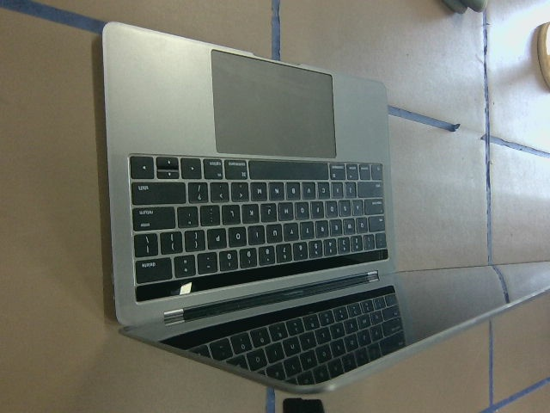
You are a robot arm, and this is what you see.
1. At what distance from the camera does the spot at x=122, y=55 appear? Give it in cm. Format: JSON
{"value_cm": 28.3}
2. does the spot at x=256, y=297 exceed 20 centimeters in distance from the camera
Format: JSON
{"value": true}
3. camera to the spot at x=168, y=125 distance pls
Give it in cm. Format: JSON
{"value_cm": 30.2}
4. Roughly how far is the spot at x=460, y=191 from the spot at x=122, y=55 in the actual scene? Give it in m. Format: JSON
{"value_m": 0.461}
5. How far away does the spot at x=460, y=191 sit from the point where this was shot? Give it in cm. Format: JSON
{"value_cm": 55.3}
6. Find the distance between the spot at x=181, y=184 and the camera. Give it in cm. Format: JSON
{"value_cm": 30.6}
